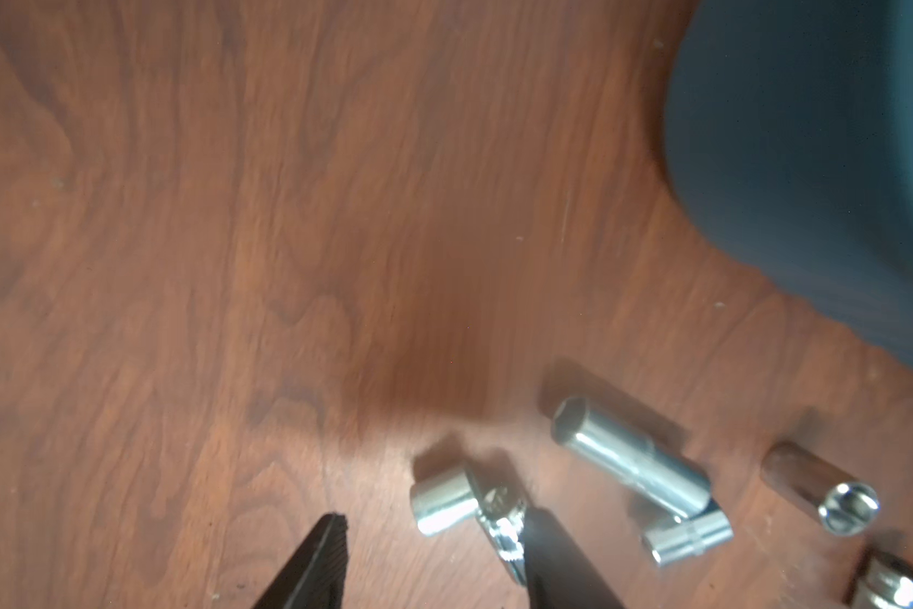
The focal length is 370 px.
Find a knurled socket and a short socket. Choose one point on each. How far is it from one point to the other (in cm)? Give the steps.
Knurled socket: at (501, 523), depth ~ 11.3 cm
Short socket: at (442, 503), depth ~ 11.1 cm
Difference across the image ~ 2.0 cm
Depth difference = 11.3 - 11.1 = 0.2 cm
Straight-line distance = sqrt(difference across the image**2 + depth difference**2) = sqrt(2.0**2 + 0.2**2) = 2.0 cm
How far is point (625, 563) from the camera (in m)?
0.135
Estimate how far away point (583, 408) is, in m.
0.110
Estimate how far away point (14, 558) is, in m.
0.130
